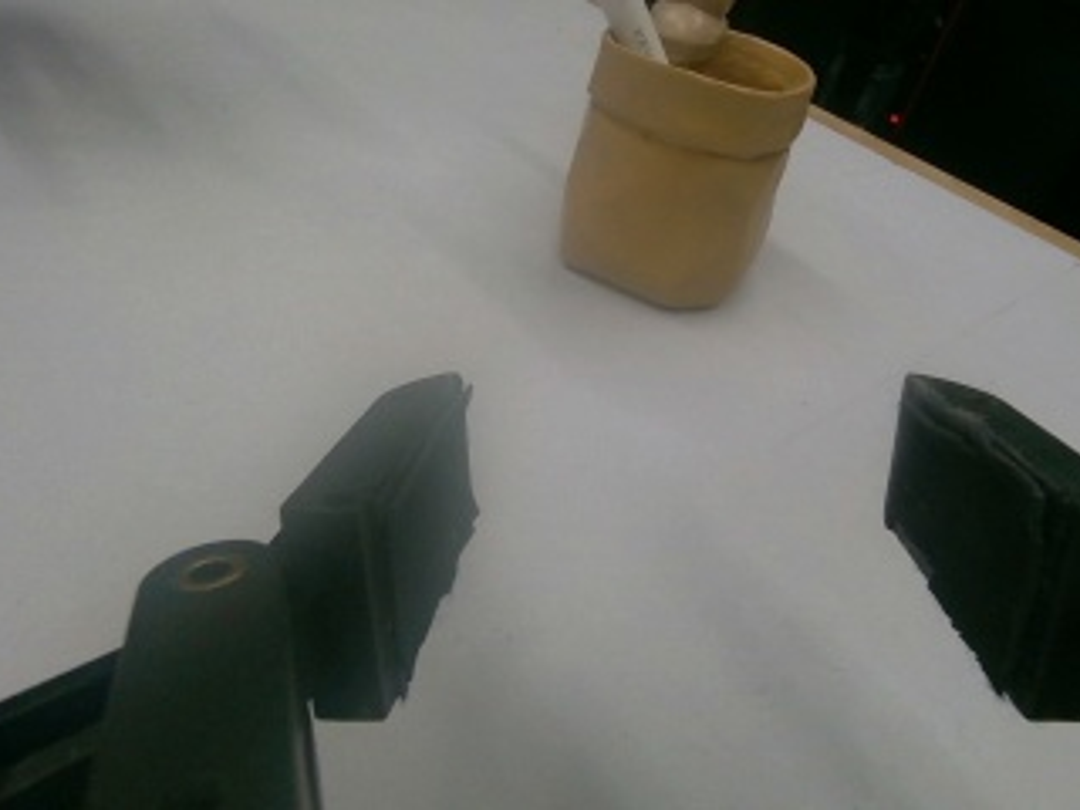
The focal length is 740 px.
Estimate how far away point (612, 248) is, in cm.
24.3
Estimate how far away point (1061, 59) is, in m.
1.416
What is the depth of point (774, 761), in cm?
14.0
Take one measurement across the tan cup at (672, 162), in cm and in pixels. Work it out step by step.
Physical size ≈ 6.2 cm
Endpoints: (583, 140), (773, 187)
Size in pixels = √((773 − 583)² + (187 − 140)²) = 196 px
